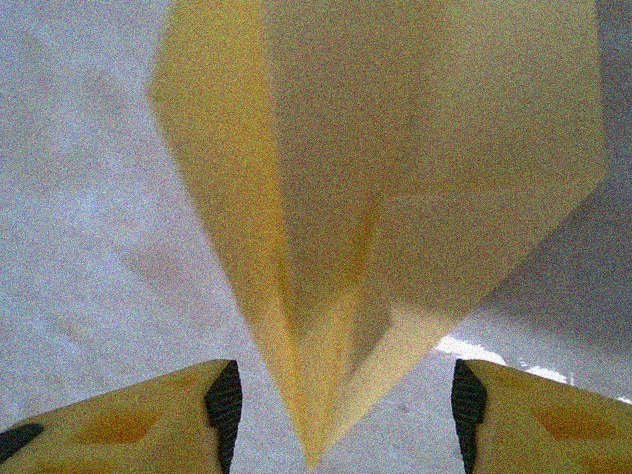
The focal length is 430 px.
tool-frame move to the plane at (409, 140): right 1.8cm; up 4.0cm; forward 5.1cm
